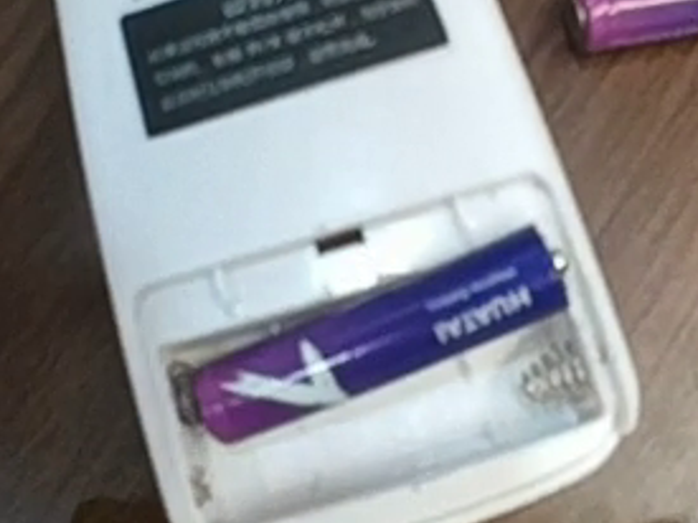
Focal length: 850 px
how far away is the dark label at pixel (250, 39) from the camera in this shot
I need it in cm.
9.9 centimetres.

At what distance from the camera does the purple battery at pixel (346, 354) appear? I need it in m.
0.089 metres.

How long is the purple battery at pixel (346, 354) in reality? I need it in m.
0.044 metres.

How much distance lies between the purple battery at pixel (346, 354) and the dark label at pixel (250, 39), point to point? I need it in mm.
38 millimetres.

